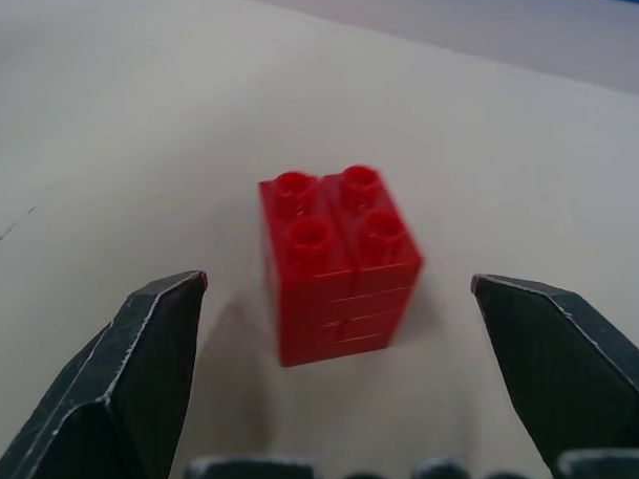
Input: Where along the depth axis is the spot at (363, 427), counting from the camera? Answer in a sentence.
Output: Seen from the camera, the spot at (363, 427) lies at a depth of 0.098 metres.
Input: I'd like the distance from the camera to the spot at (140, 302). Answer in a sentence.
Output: The distance from the camera to the spot at (140, 302) is 0.071 metres.
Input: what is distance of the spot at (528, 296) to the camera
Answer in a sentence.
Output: Relative to the camera, the spot at (528, 296) sits at a depth of 0.079 metres.
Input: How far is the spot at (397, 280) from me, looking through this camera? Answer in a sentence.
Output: From the viewpoint of this photo, the spot at (397, 280) is 0.093 metres away.
